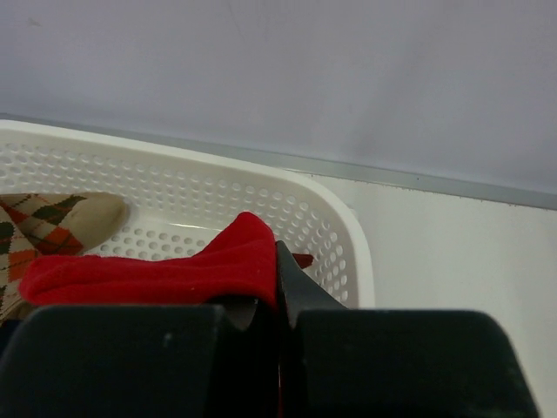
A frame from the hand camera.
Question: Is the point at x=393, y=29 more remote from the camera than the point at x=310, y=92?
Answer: no

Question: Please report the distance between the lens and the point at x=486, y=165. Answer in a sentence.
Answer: Measured from the camera, the point at x=486, y=165 is 388 mm away.

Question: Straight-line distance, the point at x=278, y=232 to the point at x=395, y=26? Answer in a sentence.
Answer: The distance of the point at x=278, y=232 from the point at x=395, y=26 is about 193 mm.

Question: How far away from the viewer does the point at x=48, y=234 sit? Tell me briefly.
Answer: The scene depth at the point at x=48, y=234 is 284 mm.

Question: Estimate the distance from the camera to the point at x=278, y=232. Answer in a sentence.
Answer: Seen from the camera, the point at x=278, y=232 lies at a depth of 313 mm.

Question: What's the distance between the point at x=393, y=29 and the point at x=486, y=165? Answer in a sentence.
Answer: The distance of the point at x=393, y=29 from the point at x=486, y=165 is about 212 mm.

